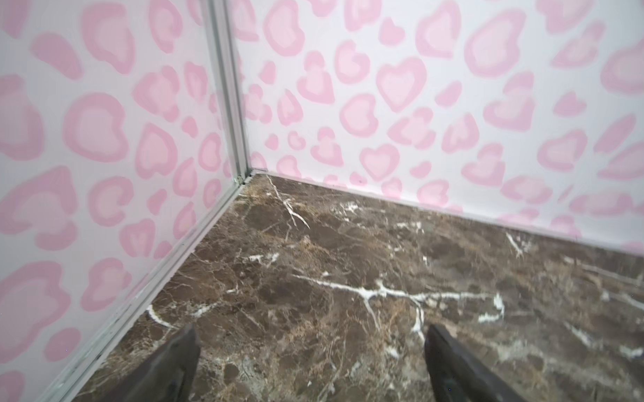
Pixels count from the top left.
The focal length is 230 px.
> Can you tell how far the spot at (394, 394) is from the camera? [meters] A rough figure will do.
About 0.24 m.
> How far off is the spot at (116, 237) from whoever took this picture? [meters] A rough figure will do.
About 0.29 m.
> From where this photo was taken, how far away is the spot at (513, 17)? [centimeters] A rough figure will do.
About 32 cm.
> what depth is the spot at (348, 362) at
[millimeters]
About 253 mm.
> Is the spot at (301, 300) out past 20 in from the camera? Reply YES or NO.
NO.
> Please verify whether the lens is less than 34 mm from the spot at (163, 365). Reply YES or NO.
NO.
